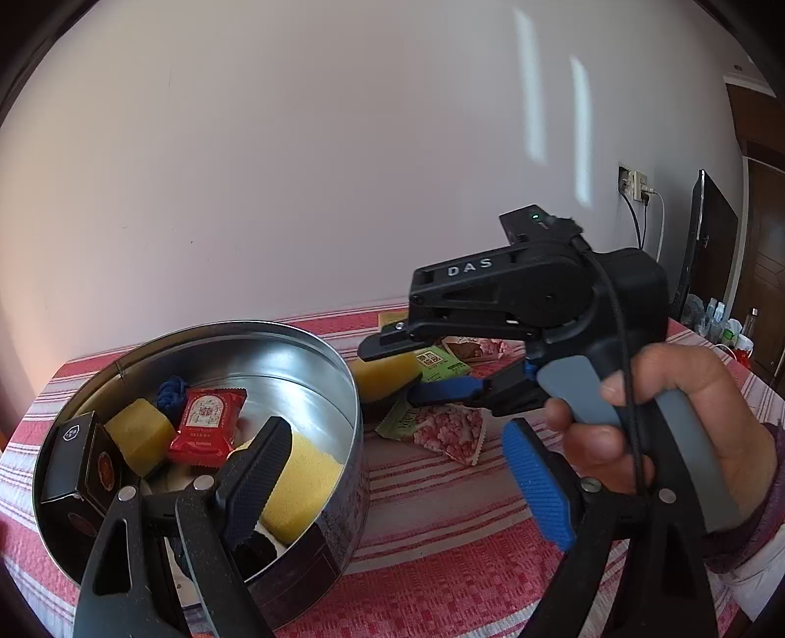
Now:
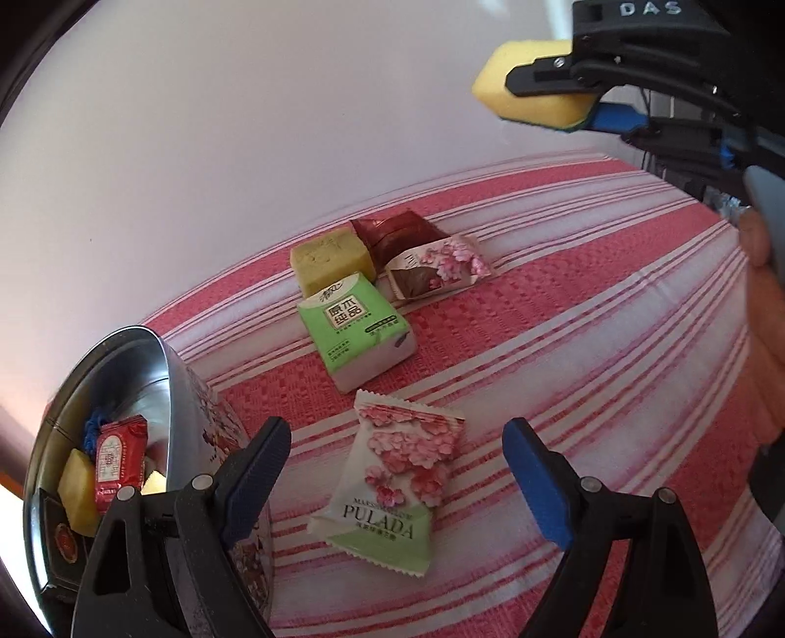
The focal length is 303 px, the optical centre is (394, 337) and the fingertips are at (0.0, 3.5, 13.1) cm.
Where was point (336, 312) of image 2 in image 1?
[423, 358]
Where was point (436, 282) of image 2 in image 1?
[478, 352]
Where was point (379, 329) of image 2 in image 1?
[455, 367]
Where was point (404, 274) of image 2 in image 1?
[456, 346]
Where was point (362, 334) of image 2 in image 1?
[447, 370]
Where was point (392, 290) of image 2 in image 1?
[452, 353]
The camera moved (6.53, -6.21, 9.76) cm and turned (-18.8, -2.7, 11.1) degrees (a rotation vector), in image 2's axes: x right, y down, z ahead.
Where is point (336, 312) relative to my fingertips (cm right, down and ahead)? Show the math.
In image 1: (423, 358)
Lens distortion: small
With the camera's turn undone = (423, 358) rotated by (18.8, 2.7, -11.1) degrees = (433, 249)
Parallax in x = 433 - 336 = 97 px
Pixels from centre = 433 - 394 = 39 px
Depth = (focal length × move right - pixels from centre × move ahead) / parallax = (303 × 6.53 - 39 × 9.76) / 97 = (1978.59 - 380.64) / 97 = 1597.95 / 97 = 16.5 cm
Right of the camera = (x - centre x) × depth / focal length = (336 - 394) × 16.5 / 303 = -3.2 cm
Down from the camera = (y - centre y) × depth / focal length = (312 - 337) × 16.5 / 303 = -1.4 cm
Offset = (right, down, depth) - fingertips = (-3.2, -1.4, 16.5) - (0.0, 3.5, 13.1) = (-3.2, -4.9, 3.4) cm
Is that point where the fingertips would close? no
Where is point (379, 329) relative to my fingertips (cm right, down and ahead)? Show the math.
In image 1: (455, 367)
Lens distortion: small
With the camera's turn undone = (455, 367) rotated by (18.8, 2.7, -11.1) degrees = (467, 252)
Parallax in x = 467 - 379 = 88 px
Pixels from centre = 467 - 394 = 73 px
Depth = (focal length × move right - pixels from centre × move ahead) / parallax = (303 × 6.53 - 73 × 9.76) / 88 = (1978.59 - 712.48) / 88 = 1266.11 / 88 = 14.4 cm
Right of the camera = (x - centre x) × depth / focal length = (379 - 394) × 14.4 / 303 = -0.7 cm
Down from the camera = (y - centre y) × depth / focal length = (329 - 337) × 14.4 / 303 = -0.4 cm
Offset = (right, down, depth) - fingertips = (-0.7, -0.4, 14.4) - (0.0, 3.5, 13.1) = (-0.7, -3.9, 1.3) cm
Is that point where the fingertips would close? no
